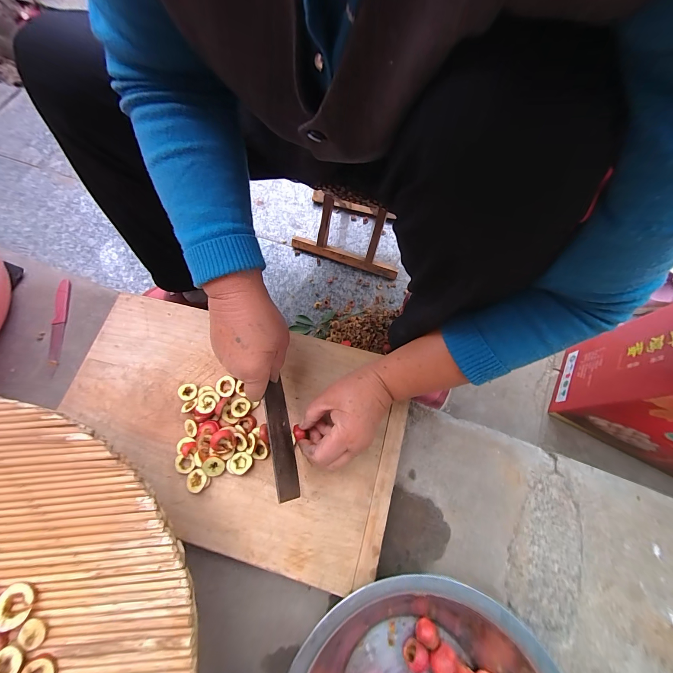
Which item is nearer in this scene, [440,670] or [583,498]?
[440,670]

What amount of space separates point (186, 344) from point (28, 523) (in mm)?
234

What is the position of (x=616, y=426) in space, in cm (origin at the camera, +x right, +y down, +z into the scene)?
(42.3, 13.6, 44.0)

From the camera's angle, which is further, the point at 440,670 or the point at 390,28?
the point at 440,670

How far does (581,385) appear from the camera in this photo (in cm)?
47.5

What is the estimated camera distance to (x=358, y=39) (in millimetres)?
164

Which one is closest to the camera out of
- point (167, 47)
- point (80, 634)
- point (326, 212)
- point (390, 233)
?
point (167, 47)

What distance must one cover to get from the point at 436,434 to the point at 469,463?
2.15 inches

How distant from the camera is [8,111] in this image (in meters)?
1.011

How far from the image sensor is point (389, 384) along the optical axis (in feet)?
1.080

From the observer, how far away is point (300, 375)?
1.328 feet

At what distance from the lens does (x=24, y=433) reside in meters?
0.293

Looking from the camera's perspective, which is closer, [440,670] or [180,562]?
[180,562]

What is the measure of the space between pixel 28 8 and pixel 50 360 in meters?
1.848

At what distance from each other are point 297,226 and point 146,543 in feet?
2.309

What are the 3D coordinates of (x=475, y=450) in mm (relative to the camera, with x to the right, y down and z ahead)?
(191, 157, 399)

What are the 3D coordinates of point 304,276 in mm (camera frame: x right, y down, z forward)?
(-80, -148, 719)

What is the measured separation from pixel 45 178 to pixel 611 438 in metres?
1.552

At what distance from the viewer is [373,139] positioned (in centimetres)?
22.6

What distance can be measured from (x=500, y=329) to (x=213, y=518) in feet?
1.260

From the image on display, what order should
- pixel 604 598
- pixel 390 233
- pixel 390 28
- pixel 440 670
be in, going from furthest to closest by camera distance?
1. pixel 390 233
2. pixel 604 598
3. pixel 440 670
4. pixel 390 28

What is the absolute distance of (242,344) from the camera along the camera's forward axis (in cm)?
29.0

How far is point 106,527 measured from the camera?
26.5cm
